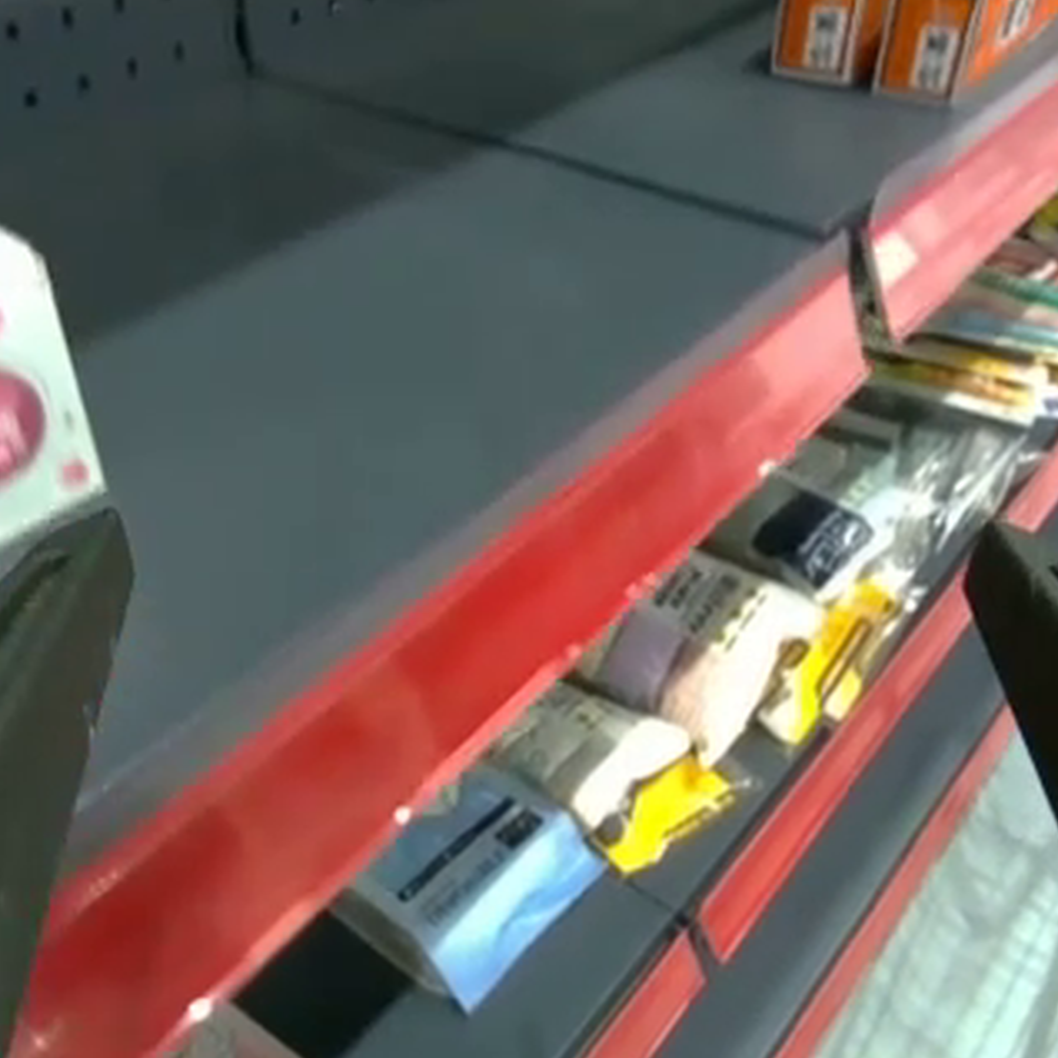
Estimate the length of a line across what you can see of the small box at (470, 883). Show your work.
Physical span ≈ 12.8 cm
Edges: (396, 961), (551, 800)
Span in the image = sqrt((551 - 396)^2 + (961 - 800)^2) = 223 px
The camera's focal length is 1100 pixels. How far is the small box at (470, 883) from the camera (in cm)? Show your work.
Distance from the camera = focal length * physical span / span in the image = 1100 * 12.8 / 223 = 63.1 cm
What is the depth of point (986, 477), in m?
0.901
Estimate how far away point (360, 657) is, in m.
0.232
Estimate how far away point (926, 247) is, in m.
0.387
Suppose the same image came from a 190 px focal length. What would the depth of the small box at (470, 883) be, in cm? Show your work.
Distance from the camera = focal length * physical span / span in the image = 190 * 12.8 / 223 = 10.9 cm
